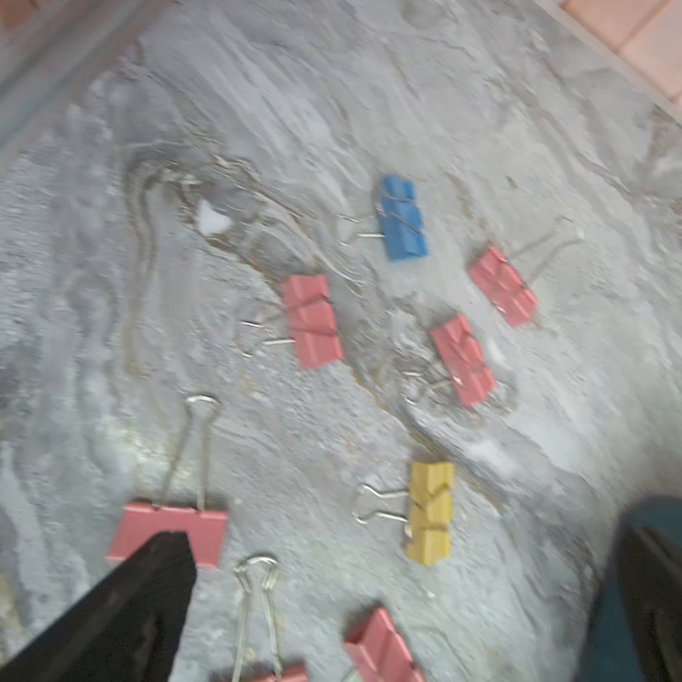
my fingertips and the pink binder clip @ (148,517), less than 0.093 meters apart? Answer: Nope.
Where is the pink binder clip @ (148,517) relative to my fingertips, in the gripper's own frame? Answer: 0.130 meters to the left, 0.114 meters down, 0.094 meters forward.
